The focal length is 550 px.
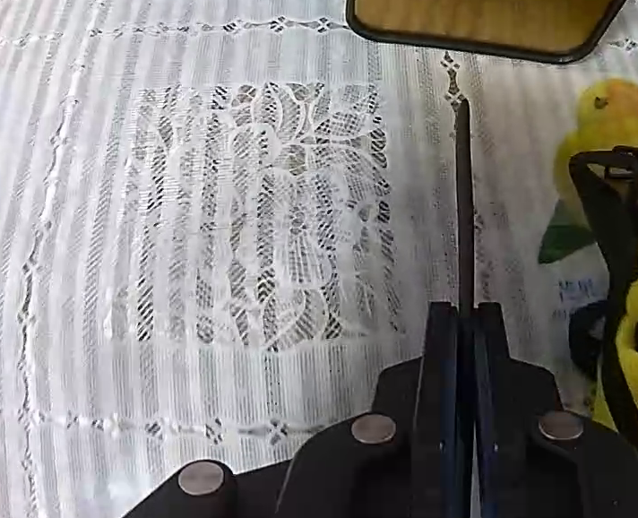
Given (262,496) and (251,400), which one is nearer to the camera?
(262,496)

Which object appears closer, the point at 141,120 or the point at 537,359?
the point at 537,359

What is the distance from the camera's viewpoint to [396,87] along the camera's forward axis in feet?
0.520

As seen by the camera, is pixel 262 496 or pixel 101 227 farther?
pixel 101 227

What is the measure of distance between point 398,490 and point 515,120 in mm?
119

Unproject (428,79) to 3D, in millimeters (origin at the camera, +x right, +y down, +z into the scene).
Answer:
(33, -55, 159)

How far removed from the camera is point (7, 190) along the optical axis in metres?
0.150

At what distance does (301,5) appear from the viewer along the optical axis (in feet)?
0.548

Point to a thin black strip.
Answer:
(463, 184)

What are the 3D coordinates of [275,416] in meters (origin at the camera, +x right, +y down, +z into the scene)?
(-0.012, 0.038, 0.131)

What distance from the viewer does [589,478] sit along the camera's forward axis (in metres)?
0.066

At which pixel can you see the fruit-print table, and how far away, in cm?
(109,93), 15.9 cm

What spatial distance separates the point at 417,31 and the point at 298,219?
6.9 centimetres

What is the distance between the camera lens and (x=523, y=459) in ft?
0.248

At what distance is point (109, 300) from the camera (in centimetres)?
14.0

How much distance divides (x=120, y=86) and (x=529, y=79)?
131 millimetres

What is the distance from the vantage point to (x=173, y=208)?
0.485 ft

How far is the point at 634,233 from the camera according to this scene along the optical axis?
5.11 inches

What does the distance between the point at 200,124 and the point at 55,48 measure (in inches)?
2.62
